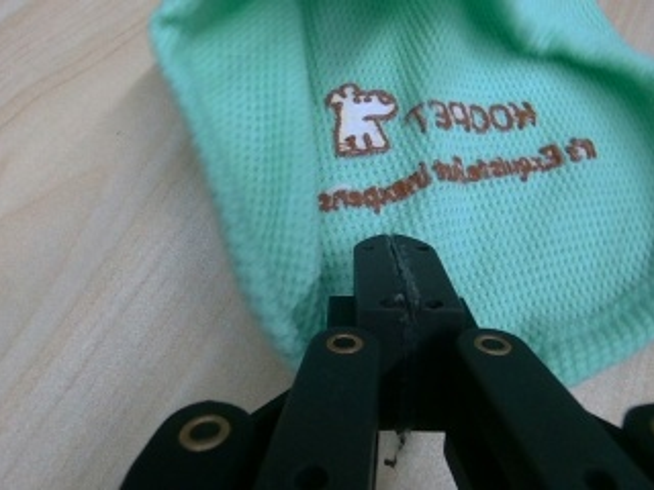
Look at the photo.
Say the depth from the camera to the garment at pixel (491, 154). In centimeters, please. 11.0 centimeters
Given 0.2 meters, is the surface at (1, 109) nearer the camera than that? Yes
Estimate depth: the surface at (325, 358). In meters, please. 0.067 meters
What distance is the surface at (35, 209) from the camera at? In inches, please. 4.5 inches
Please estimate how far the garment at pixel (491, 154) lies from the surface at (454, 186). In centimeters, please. 1.6 centimeters
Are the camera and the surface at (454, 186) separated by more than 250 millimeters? No
